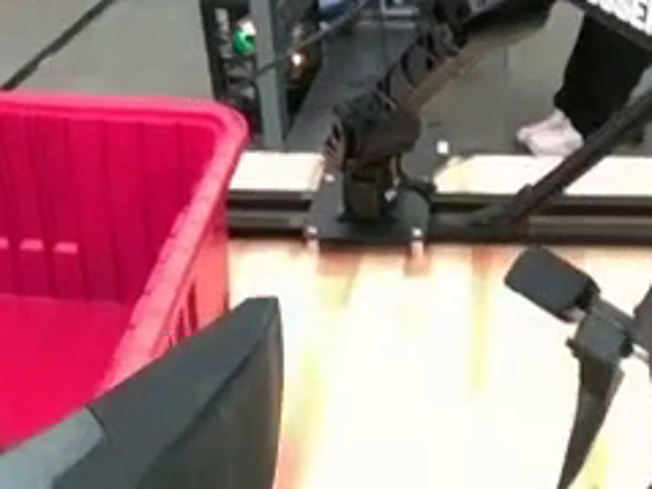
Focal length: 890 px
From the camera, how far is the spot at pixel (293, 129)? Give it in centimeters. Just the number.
242.9

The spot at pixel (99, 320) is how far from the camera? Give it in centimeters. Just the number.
83.5

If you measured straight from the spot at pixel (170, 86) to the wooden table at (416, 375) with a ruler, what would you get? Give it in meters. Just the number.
2.752

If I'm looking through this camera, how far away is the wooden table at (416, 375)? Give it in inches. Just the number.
29.8

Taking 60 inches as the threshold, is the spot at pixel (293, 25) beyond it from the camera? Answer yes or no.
yes

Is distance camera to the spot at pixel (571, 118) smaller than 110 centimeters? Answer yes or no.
no

